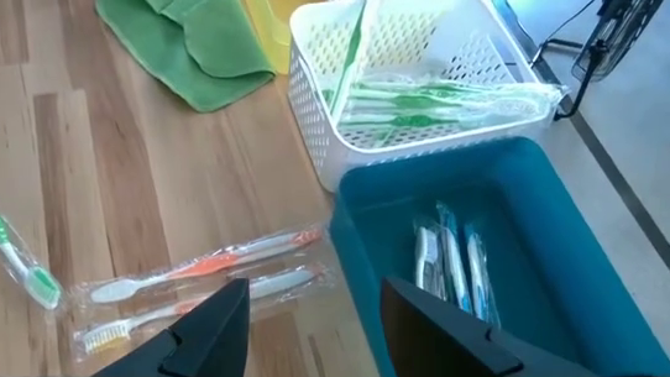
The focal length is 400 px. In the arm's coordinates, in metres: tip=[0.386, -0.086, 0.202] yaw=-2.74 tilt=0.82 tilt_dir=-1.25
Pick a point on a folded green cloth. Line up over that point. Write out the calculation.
Folded green cloth: at (200, 45)
Going straight down, the gripper lands at: (271, 371)
Error right in the picture ≈ -0.079 m
Error up in the picture ≈ 0.298 m
Picture right, in the arm's axes = (cos(yaw), sin(yaw)) = (cos(-2.74), sin(-2.74)) = (-0.920, -0.391)
Picture up, in the arm's axes = (-sin(yaw), cos(yaw)) = (0.391, -0.920)
Move = error right * picture right + error up * picture up = -0.079 * (-0.920, -0.391) + 0.298 * (0.391, -0.920) = (0.189, -0.243) m
Goal = tip + move = (0.386, -0.086) + (0.189, -0.243) = (0.575, -0.329) m
Distance to move = sqrt(0.189^2 + (-0.243)^2) = 0.308 m
Lined up already (within 0.02 m)? 0.308 >= 0.02, so no
